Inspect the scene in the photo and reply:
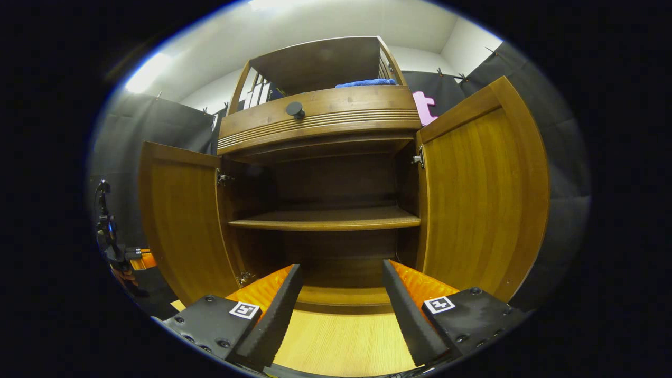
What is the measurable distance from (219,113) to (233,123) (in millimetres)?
890

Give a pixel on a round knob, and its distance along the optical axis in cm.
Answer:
(294,109), 35.3 cm

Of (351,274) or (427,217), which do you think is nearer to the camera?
(427,217)

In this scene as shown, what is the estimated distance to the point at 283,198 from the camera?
32.39 inches

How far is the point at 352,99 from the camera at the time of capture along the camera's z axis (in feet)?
1.23

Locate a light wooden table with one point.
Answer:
[343,342]

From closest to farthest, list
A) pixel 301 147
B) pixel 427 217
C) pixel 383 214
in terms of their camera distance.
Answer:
pixel 427 217 < pixel 301 147 < pixel 383 214

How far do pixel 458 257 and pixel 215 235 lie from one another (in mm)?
608

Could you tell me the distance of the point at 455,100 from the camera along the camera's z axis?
816 millimetres

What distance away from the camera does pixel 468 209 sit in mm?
189

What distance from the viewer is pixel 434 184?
1.002ft

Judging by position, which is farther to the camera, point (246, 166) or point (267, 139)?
point (246, 166)

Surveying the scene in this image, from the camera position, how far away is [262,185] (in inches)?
27.08

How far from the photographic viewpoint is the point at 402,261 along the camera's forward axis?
0.60 m

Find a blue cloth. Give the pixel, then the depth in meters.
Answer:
(367,82), 0.406 meters

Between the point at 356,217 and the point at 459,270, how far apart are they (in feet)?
1.14

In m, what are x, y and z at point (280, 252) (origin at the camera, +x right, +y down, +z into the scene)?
(-0.284, 0.365, 0.777)

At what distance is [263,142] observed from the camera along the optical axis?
0.40 meters

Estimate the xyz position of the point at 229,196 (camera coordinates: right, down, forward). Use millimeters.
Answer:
(-353, 26, 477)

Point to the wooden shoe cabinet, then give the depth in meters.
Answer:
(319, 117), 0.384 meters

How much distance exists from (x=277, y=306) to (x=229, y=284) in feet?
1.77
